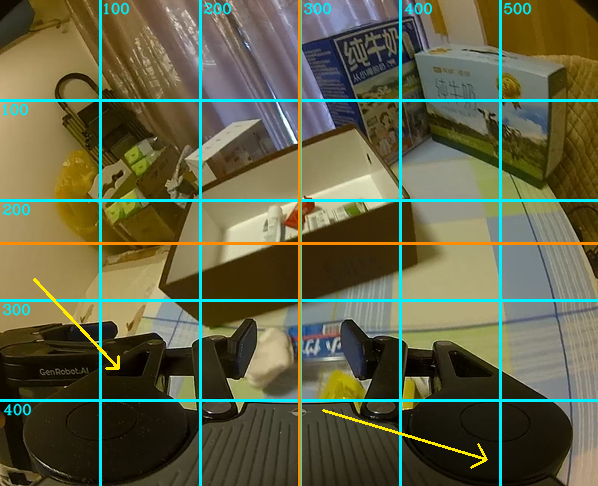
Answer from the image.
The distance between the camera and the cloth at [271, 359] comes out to 288 millimetres.
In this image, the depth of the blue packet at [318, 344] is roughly 310 millimetres.
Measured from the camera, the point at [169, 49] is 1142 millimetres away.
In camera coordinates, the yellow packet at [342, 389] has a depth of 279 millimetres.
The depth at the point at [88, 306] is 1250 millimetres.
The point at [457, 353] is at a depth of 76 millimetres.
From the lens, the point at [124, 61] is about 1206 millimetres away.
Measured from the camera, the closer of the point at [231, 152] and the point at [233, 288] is the point at [233, 288].
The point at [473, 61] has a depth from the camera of 294 millimetres.
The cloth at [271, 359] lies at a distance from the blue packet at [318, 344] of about 58 millimetres.
